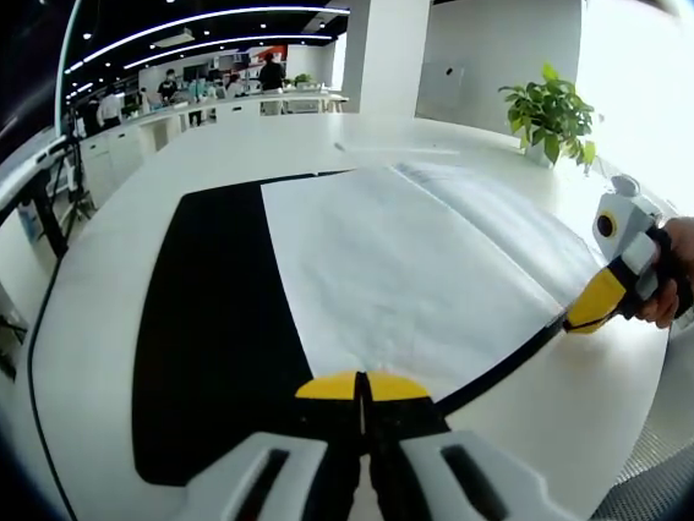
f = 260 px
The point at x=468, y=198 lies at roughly 27.8 cm from the camera.
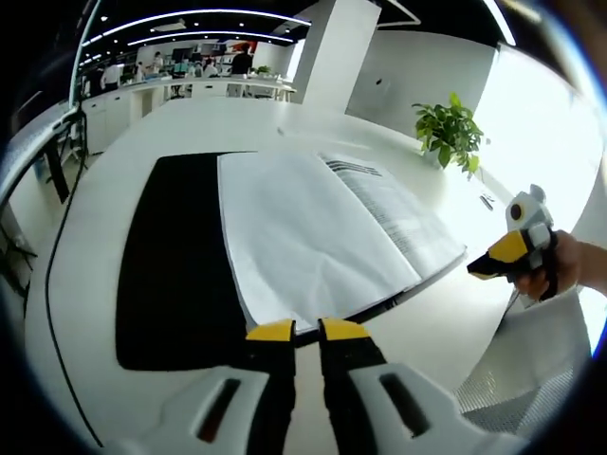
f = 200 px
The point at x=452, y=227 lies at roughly 34.1 cm from the camera.
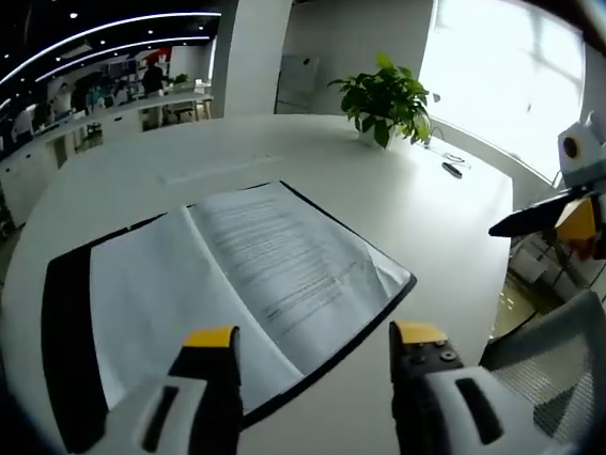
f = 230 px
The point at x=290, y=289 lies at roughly 23.2 cm from the camera.
